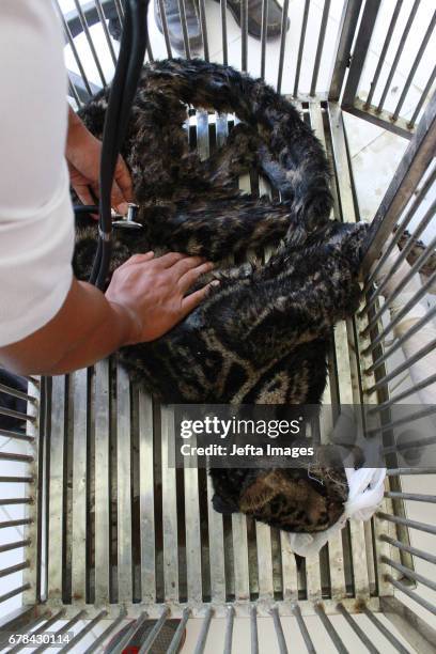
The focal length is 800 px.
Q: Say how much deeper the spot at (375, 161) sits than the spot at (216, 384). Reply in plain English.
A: By about 0.52 meters.
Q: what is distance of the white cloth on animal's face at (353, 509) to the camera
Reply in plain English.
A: Close to 1.53 meters.
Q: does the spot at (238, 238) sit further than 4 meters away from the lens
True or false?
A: false
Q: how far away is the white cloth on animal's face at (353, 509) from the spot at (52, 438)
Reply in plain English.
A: 0.63 meters
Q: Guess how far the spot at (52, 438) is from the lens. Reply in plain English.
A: Depth: 1.69 meters.
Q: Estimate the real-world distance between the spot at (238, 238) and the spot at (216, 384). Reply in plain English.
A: 0.33 meters or so.
